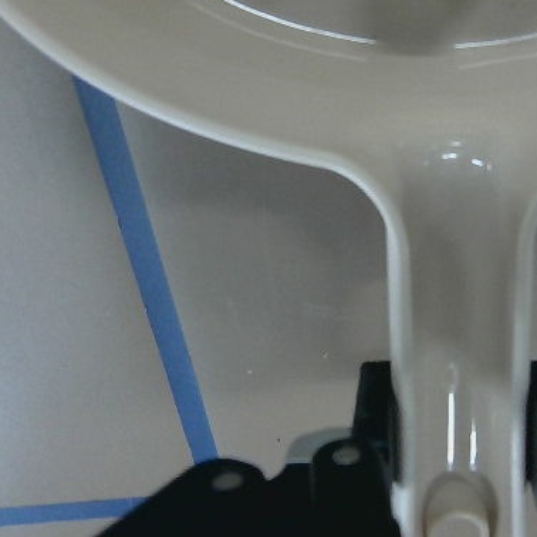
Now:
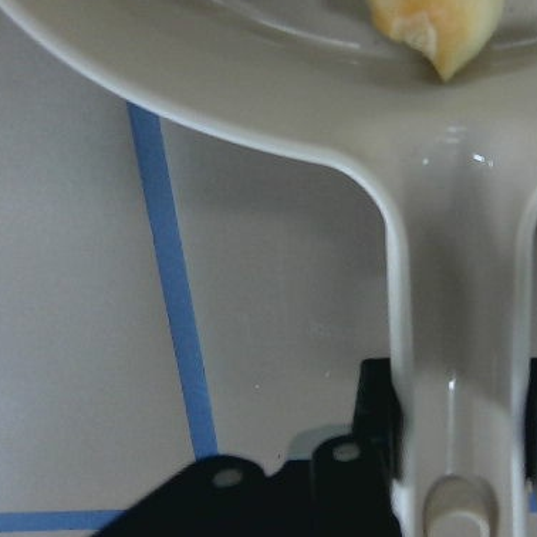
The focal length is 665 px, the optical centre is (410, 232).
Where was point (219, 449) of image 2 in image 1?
[214, 436]
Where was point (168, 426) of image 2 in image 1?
[157, 416]
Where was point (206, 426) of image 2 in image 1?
[198, 414]
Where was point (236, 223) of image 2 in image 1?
[212, 202]
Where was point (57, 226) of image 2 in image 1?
[7, 214]
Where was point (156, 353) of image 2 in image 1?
[136, 343]
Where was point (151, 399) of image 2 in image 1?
[135, 391]
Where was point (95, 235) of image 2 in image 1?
[52, 221]
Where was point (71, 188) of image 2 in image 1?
[18, 171]
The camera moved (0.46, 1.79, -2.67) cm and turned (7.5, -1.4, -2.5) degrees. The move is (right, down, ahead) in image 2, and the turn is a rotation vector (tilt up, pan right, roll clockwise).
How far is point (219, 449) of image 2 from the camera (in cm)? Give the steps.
Same point in image 1: (214, 436)
Lens distortion: small
With the camera's turn undone = (214, 436) rotated by (-7.5, 1.4, 2.5) degrees = (211, 525)
Shift in y = 525 - 449 = 76 px
Pixels from centre = 525 - 232 = 293 px
Depth = (focal length × move down - pixels from centre × move ahead) / shift = (665 × 1.79 - 293 × (-2.67)) / 76 = (1190.35 - (-782.31)) / 76 = 1972.66 / 76 = 26.0 cm
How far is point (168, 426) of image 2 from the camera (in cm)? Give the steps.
Same point in image 1: (157, 416)
Lens distortion: small
With the camera's turn undone = (157, 416) rotated by (-7.5, 1.4, 2.5) degrees = (155, 500)
Shift in y = 500 - 426 = 74 px
Pixels from centre = 500 - 232 = 268 px
Depth = (focal length × move down - pixels from centre × move ahead) / shift = (665 × 1.79 - 268 × (-2.67)) / 74 = (1190.35 - (-715.56)) / 74 = 1905.91 / 74 = 25.8 cm
